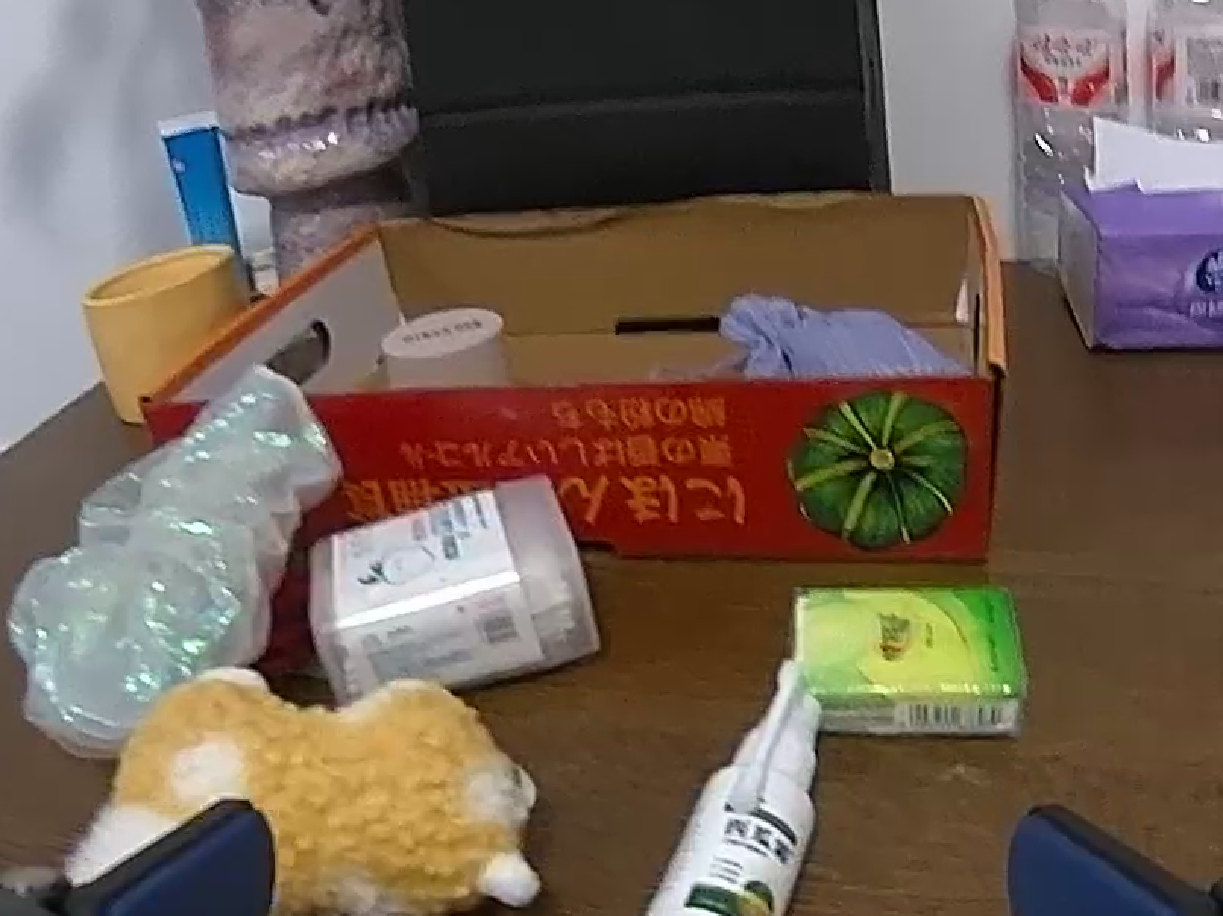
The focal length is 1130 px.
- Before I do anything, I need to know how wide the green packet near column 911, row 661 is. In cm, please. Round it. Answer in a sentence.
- Measured across, the green packet near column 911, row 661 comes to 6 cm.
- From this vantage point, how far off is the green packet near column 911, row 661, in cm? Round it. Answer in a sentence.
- The green packet near column 911, row 661 is at a depth of 30 cm.
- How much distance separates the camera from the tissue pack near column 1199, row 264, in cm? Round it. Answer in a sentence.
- Seen from the camera, the tissue pack near column 1199, row 264 lies at a depth of 48 cm.
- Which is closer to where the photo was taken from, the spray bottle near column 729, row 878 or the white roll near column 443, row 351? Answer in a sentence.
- Of the spray bottle near column 729, row 878 and the white roll near column 443, row 351, the camera is closer to the spray bottle.
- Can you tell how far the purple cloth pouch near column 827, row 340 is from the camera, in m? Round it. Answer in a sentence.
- The depth of the purple cloth pouch near column 827, row 340 is 0.46 m.
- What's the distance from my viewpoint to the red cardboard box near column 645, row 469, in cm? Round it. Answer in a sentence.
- In camera coordinates, the red cardboard box near column 645, row 469 has a depth of 38 cm.
